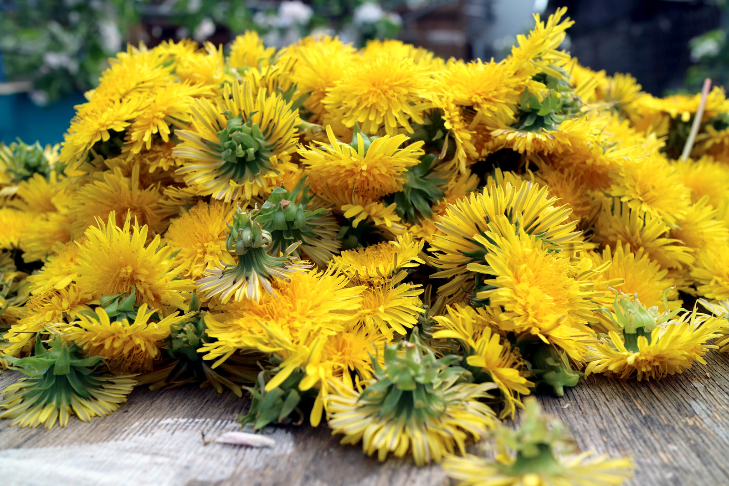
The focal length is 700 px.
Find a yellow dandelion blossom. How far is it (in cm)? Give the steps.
Location: (410, 407)
Opposite edges: (326, 407), (493, 411)
Size in the image = √((493 - 326)² + (411 - 407)²) = 167 px
Physical size ≈ 4.0 cm
Depth = focal length · physical size / size in the image = 700 · 4.0 / 167 = 16.8 cm
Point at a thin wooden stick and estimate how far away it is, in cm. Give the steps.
Location: (696, 120)
Opposite edges: (684, 161), (709, 79)
Size in the image = √((709 - 684)² + (161 - 79)²) = 86 px
Physical size ≈ 3.7 cm
Depth = focal length · physical size / size in the image = 700 · 3.7 / 86 = 30.1 cm
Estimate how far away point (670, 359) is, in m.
0.203
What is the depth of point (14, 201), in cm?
29.0
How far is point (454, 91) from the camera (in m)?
0.225
